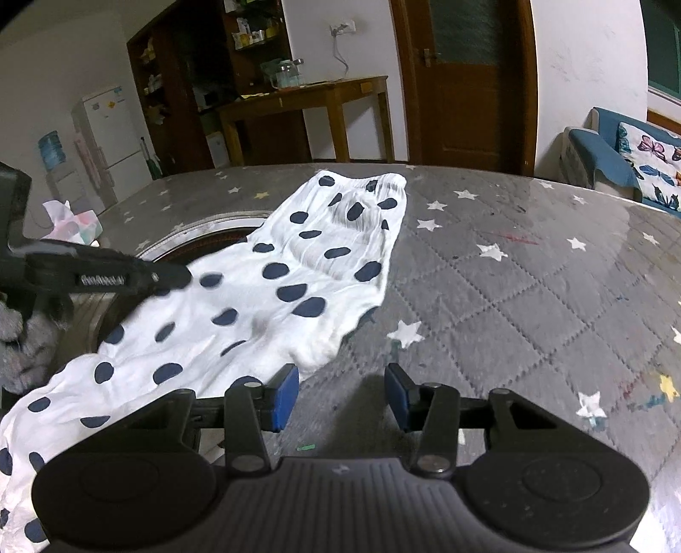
If you measured from the camera, would the spot at pixel 256,111 or the spot at pixel 230,299 be closer? Answer: The spot at pixel 230,299
What depth does the camera see the spot at pixel 100,283 at? No need to be exact. Answer: 0.17 metres
distance camera the spot at pixel 201,186
No need to be exact. Answer: 0.55 metres
Is the spot at pixel 555,268 set back farther from the camera than the spot at pixel 366,69? Answer: No
Tell me the distance from the camera to the spot at pixel 339,272. No need to be exact. Answer: 0.25 metres
